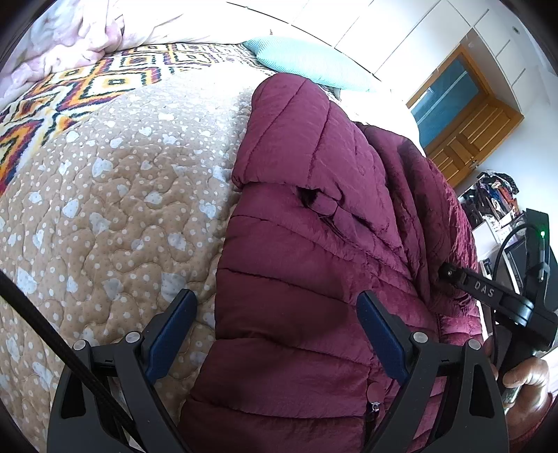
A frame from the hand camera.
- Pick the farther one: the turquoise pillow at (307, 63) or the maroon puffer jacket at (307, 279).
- the turquoise pillow
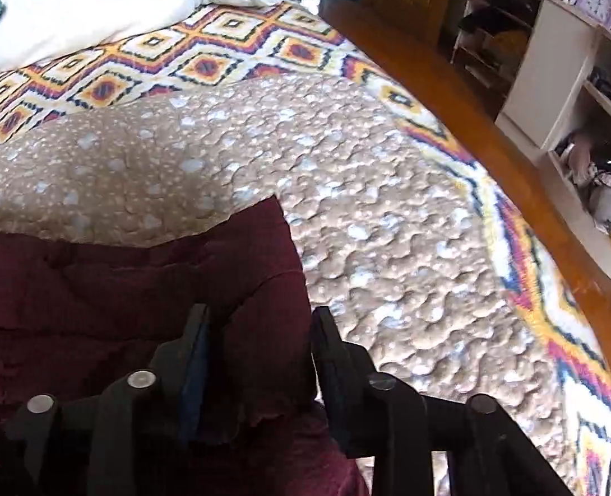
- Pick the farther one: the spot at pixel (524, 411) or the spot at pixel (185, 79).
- the spot at pixel (185, 79)
